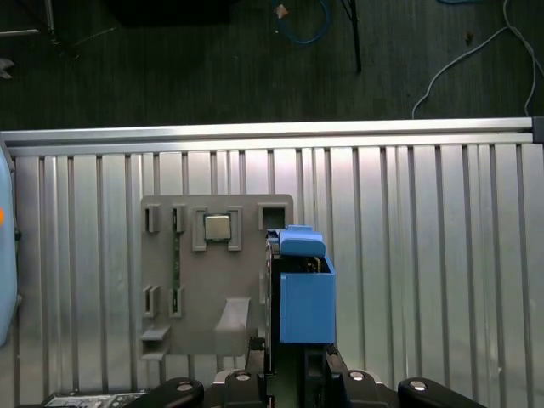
Work out how far the square chip located at <218, 228> is from the grey holder located at <213, 297>.
1) 2.2 centimeters
2) 4.6 centimeters
3) 1.1 centimeters
4) 9.6 centimeters

4) 9.6 centimeters

Work out how far the surface at <154, 170> is from the surface at <295, 235>.
1) 37.8 centimeters
2) 291.8 centimeters
3) 147.6 centimeters
4) 74.7 centimeters

1) 37.8 centimeters

Work out how far the surface at <330, 179> is from the surface at <378, 13>.
1) 179.0 centimeters
2) 115.2 centimeters
3) 47.7 centimeters
4) 74.1 centimeters

2) 115.2 centimeters

Work out how far the surface at <187, 48> is from the surface at <369, 139>.
1) 348.0 centimeters
2) 105.9 centimeters
3) 192.0 centimeters

2) 105.9 centimeters

For this image, determine the depth of the square chip located at <218, 228>.
1) 88.5 centimeters
2) 125.2 centimeters
3) 44.3 centimeters
4) 62.6 centimeters

3) 44.3 centimeters

